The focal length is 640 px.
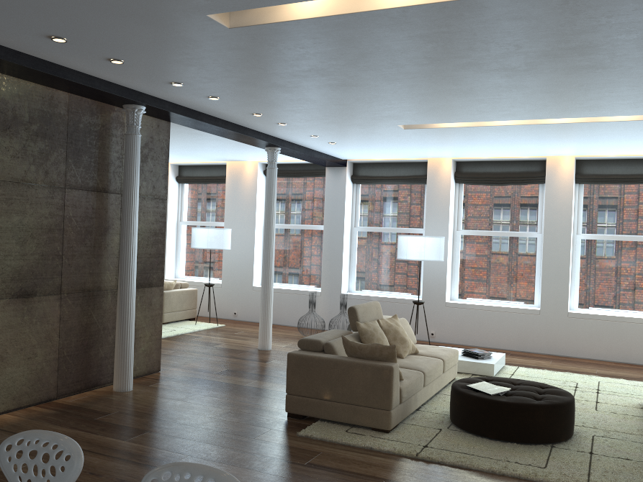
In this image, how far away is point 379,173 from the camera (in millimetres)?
11220

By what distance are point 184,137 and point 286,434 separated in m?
5.20

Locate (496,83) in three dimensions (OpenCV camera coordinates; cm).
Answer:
(147, -133, 541)

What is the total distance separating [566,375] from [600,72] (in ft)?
14.8

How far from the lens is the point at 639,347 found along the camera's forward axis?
928cm

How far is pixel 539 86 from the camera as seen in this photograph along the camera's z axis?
5.48m

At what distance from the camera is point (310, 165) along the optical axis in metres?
11.8

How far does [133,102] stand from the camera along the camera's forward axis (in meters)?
6.25

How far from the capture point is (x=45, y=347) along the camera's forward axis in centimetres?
582

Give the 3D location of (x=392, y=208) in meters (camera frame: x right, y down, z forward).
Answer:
(1.23, -0.56, 11.22)

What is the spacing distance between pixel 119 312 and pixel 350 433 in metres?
2.67

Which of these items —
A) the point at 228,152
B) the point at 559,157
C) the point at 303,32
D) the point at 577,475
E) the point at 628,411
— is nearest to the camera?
the point at 303,32

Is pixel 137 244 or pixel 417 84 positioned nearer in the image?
pixel 417 84

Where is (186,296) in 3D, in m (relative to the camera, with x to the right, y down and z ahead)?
(-2.46, 1.00, 11.53)

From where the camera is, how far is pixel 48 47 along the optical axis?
15.8 ft

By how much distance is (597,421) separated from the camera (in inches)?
238

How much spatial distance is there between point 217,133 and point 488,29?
15.0 feet

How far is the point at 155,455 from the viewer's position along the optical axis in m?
4.61

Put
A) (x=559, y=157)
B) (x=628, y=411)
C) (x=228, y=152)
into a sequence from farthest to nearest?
(x=228, y=152) > (x=559, y=157) > (x=628, y=411)

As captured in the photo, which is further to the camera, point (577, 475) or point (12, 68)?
point (12, 68)

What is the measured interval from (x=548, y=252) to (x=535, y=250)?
399mm

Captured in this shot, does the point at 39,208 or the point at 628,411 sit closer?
the point at 39,208

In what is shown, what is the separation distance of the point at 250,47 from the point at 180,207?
8777 mm
